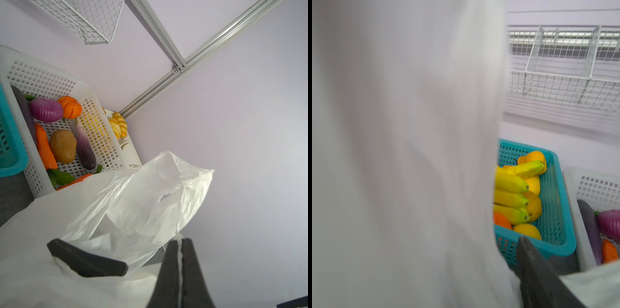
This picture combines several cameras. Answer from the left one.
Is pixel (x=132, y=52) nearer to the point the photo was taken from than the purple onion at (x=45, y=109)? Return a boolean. False
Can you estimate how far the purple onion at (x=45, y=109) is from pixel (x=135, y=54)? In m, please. 0.340 metres.
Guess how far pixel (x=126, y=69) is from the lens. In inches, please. 26.5 inches.
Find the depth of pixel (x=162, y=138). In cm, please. 80.8 centimetres.
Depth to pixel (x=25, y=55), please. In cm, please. 45.2 centimetres.
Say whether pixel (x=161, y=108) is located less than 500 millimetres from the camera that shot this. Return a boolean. False
